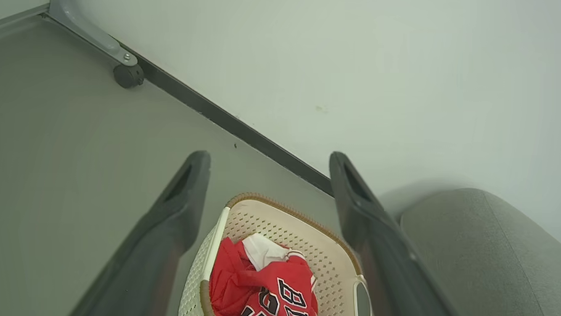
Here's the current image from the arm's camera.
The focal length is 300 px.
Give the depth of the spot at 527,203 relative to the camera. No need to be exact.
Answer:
80 centimetres
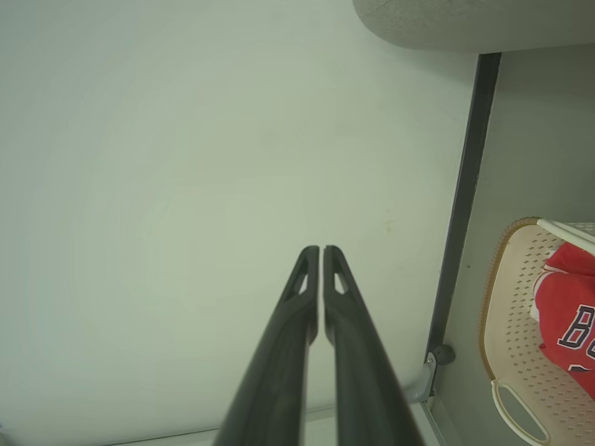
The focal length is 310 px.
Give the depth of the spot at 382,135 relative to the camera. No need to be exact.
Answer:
60 centimetres
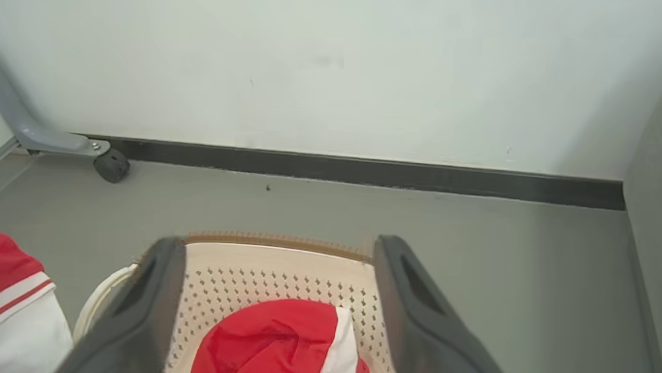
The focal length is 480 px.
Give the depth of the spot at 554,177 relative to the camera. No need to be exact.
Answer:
65 centimetres
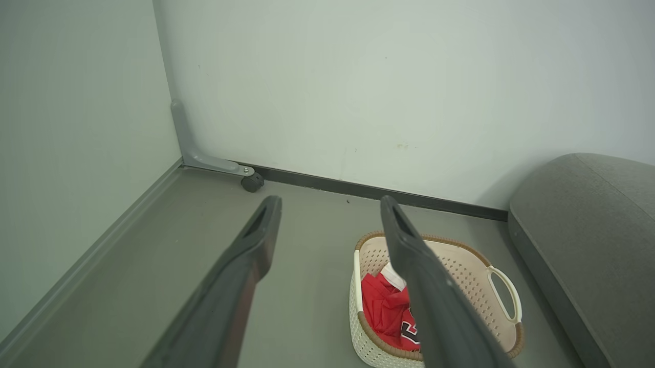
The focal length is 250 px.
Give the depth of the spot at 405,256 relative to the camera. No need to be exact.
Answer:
8 centimetres
